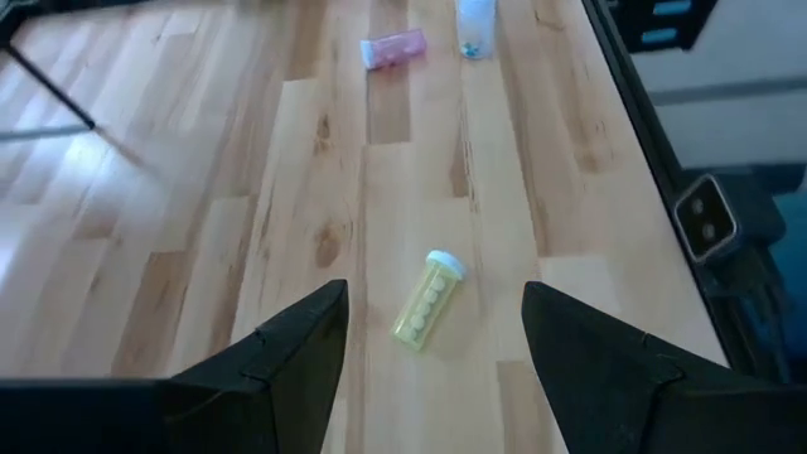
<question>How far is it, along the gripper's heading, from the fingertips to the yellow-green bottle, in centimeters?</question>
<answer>Roughly 15.2 cm ahead of the tips.</answer>
